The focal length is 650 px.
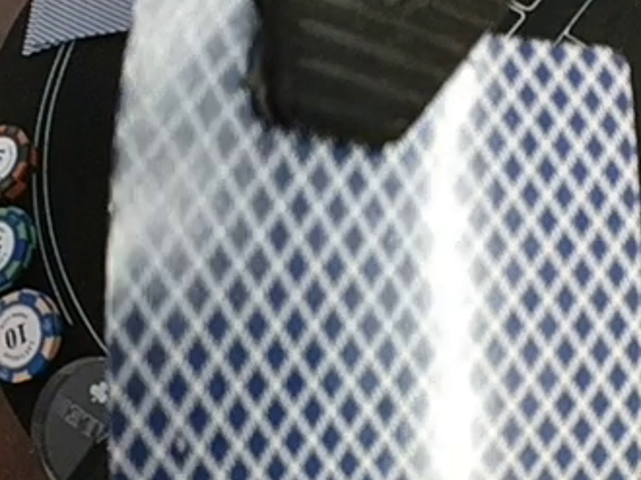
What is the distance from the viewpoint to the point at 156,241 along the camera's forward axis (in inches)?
2.58

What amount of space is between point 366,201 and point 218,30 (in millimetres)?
25

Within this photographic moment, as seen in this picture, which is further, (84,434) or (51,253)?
(51,253)

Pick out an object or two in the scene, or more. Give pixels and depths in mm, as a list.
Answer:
- deck (375, 381): 67 mm
- top card (540, 206): 71 mm

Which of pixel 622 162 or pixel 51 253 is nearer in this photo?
pixel 622 162

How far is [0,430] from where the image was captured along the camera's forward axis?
262mm

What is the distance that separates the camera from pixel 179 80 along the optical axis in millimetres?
67

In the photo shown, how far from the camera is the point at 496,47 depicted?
0.238 feet

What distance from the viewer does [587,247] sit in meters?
0.07

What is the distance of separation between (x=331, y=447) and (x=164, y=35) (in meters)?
0.05

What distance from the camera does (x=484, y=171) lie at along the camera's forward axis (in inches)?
2.78

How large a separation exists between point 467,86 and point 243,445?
1.81 inches

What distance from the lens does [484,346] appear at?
0.07 meters

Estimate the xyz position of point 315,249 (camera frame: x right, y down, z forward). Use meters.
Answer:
(0.000, 0.001, 0.068)

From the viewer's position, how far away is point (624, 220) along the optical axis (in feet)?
0.23

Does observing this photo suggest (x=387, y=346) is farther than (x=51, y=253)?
No

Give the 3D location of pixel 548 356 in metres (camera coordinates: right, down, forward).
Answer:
(0.025, 0.013, 0.069)
